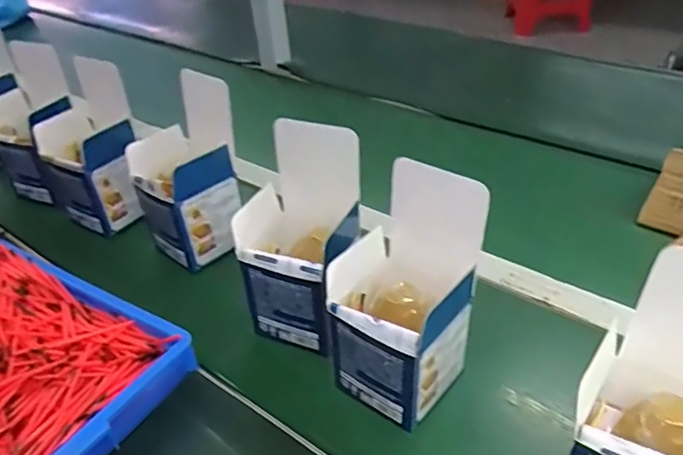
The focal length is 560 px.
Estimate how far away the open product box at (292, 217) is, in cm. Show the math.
Edge pixels: (325, 124), (266, 337)
Physical span ≈ 19.8 cm
Apparent span = sqrt((325 - 266)^2 + (337 - 124)^2) = 221 px
Depth = focal length * physical span / apparent span = 560 * 19.8 / 221 = 50.2 cm
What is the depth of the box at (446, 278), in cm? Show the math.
Edge pixels: (420, 162), (379, 412)
Physical span ≈ 19.7 cm
Apparent span = sqrt((420 - 379)^2 + (412 - 162)^2) = 253 px
Depth = focal length * physical span / apparent span = 560 * 19.7 / 253 = 43.6 cm
